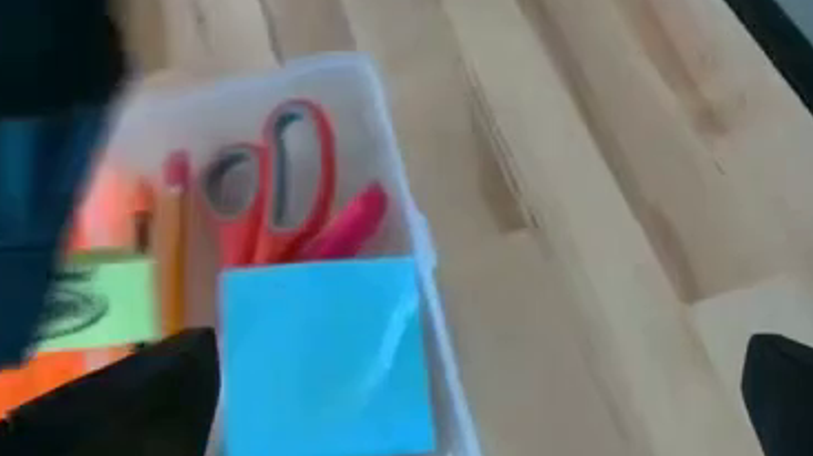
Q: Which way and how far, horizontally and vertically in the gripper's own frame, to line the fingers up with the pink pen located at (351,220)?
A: 4.6 cm left and 4.0 cm down
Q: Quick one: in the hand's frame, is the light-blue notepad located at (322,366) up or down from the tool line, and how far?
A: 8.0 cm down
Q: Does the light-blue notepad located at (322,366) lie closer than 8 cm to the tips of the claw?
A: No
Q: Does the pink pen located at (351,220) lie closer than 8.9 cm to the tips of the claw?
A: No
